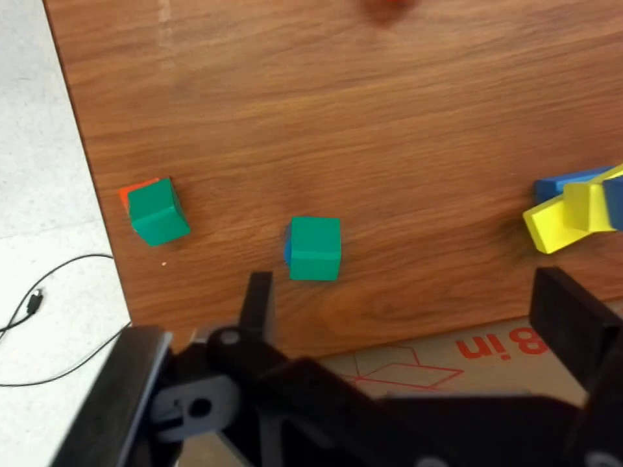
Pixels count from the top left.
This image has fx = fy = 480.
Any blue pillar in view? Yep
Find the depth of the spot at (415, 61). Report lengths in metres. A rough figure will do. 0.33
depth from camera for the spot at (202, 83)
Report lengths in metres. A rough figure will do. 0.32
